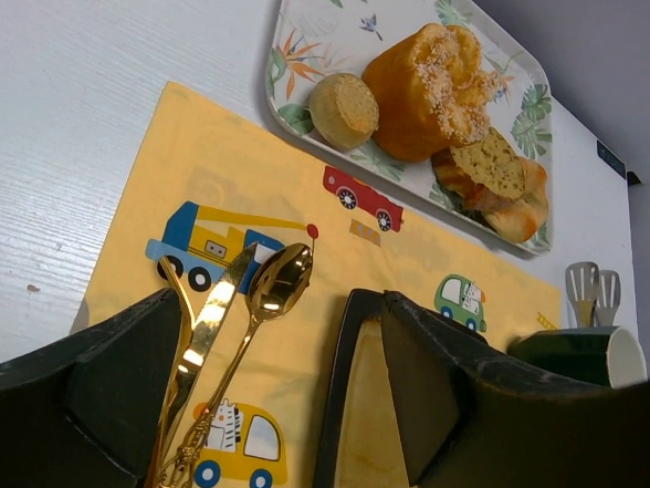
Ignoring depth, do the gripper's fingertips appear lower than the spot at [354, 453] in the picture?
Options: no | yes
no
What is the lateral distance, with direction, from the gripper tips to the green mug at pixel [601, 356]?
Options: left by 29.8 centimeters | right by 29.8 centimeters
right by 29.8 centimeters
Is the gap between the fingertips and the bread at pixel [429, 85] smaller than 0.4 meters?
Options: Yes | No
Yes
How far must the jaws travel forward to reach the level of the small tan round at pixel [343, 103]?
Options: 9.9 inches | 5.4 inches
9.9 inches
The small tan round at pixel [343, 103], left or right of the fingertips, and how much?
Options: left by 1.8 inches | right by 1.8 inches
right by 1.8 inches
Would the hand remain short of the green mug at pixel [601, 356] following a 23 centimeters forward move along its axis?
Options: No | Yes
No
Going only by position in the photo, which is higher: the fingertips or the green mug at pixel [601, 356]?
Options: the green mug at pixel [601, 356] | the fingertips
the fingertips
